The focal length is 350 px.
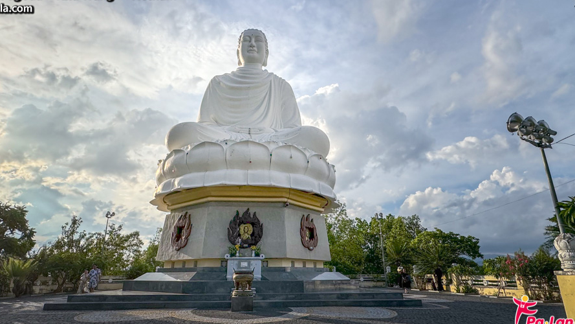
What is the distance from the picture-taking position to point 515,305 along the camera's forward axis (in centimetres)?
1144

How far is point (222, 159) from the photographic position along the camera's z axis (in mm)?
13790

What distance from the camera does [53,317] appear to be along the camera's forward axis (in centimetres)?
796

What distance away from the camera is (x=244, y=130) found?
646 inches

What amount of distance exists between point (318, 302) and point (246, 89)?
1140 cm

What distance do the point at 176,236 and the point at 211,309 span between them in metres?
5.51

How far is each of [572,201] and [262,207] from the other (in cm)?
1030

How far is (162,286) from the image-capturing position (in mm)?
11643

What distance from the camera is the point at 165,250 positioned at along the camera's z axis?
48.1 ft

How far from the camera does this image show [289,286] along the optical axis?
1127 cm

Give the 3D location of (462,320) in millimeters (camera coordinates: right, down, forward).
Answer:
(3856, 3512, 8010)

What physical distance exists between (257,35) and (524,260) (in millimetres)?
16177

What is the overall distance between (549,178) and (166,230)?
13644mm

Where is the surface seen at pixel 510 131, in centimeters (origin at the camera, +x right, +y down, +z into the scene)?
(428, -58, 701)

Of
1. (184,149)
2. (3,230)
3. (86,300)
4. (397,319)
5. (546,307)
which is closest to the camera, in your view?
(397,319)

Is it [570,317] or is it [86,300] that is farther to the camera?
[86,300]

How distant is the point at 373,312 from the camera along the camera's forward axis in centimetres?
898

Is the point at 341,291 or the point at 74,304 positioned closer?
the point at 74,304

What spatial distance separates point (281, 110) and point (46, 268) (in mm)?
15090

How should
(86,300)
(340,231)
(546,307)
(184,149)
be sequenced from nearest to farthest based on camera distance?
1. (86,300)
2. (546,307)
3. (184,149)
4. (340,231)

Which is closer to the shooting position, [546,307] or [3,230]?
[546,307]

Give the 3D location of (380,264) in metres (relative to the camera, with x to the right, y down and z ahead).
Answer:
(9.26, 10.22, 35.72)

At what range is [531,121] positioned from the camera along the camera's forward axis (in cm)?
667
